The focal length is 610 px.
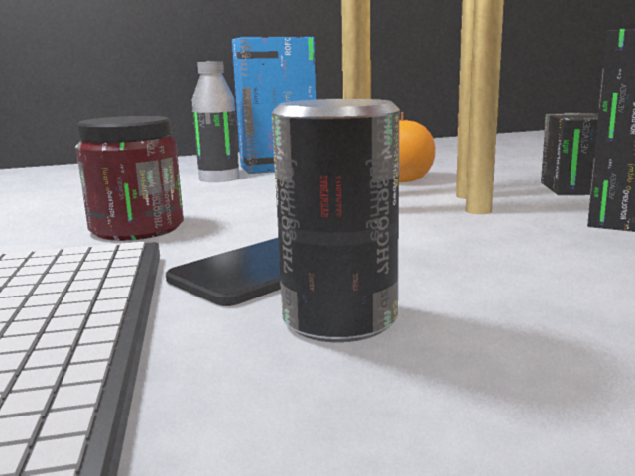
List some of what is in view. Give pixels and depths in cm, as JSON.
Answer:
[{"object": "bottle", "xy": [215, 126], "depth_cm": 73.2}, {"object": "box", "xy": [266, 87], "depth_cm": 78.1}, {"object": "jar", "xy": [129, 177], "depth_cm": 49.8}]

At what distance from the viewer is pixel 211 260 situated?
434 millimetres

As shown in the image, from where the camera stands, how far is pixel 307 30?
981mm

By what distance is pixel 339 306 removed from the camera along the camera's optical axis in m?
0.310

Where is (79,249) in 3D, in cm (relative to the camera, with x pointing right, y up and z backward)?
(-16.9, -0.8, -43.9)

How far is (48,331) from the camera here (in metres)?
0.307

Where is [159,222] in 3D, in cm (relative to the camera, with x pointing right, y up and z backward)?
(-13.4, 1.3, -51.9)

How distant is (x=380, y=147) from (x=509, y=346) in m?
0.122

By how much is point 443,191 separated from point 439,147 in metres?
0.348

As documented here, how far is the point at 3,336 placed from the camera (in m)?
0.303

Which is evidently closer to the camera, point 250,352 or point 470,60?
point 250,352

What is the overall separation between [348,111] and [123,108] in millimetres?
722

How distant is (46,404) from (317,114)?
16.8 centimetres

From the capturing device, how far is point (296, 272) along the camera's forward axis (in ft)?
1.031

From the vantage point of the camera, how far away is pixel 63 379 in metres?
0.259

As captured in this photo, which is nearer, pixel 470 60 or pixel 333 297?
pixel 333 297

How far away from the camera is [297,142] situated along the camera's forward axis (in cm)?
29.3
